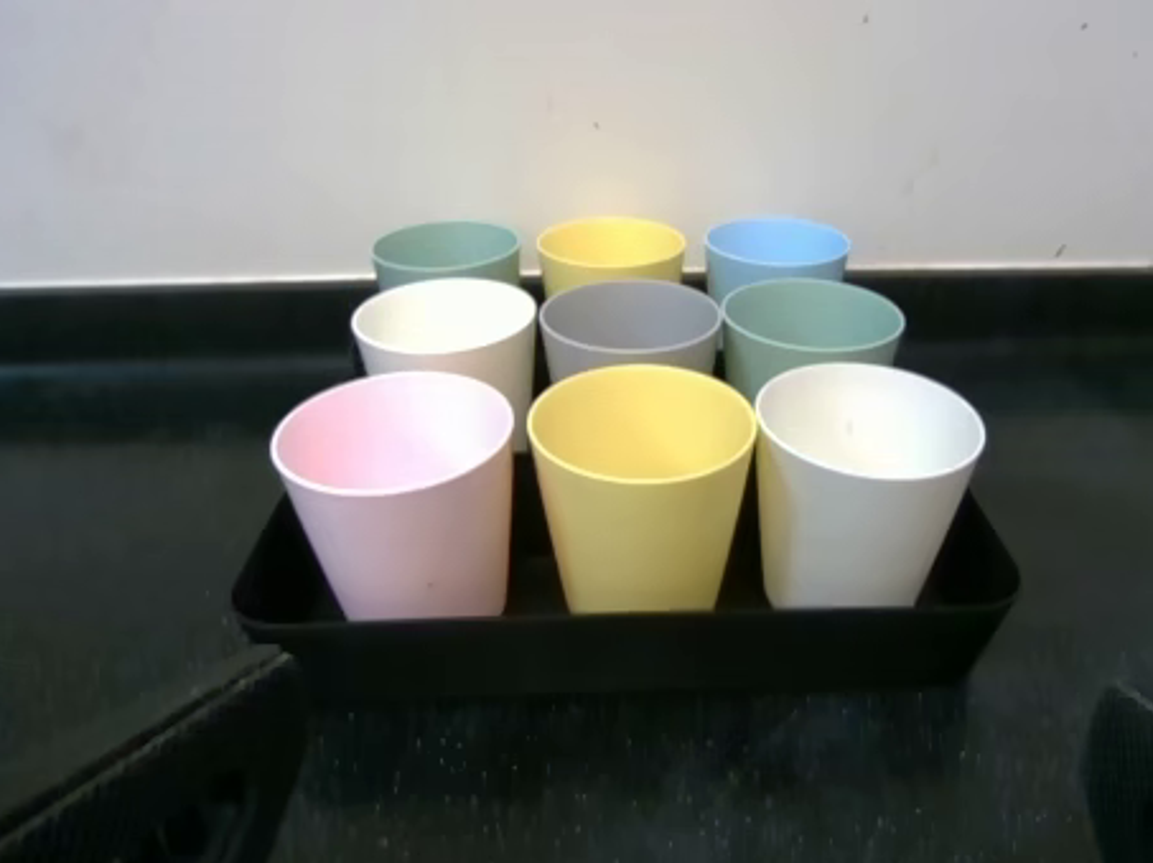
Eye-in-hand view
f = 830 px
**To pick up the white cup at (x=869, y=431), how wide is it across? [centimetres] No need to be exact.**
7 cm.

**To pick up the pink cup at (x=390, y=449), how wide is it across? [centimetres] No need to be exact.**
7 cm.

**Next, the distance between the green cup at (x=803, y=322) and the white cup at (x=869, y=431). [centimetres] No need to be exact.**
10 cm.

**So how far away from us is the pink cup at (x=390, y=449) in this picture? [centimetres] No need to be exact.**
30 cm.

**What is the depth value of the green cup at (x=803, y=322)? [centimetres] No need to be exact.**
40 cm.

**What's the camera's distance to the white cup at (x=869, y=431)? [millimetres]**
313 mm.

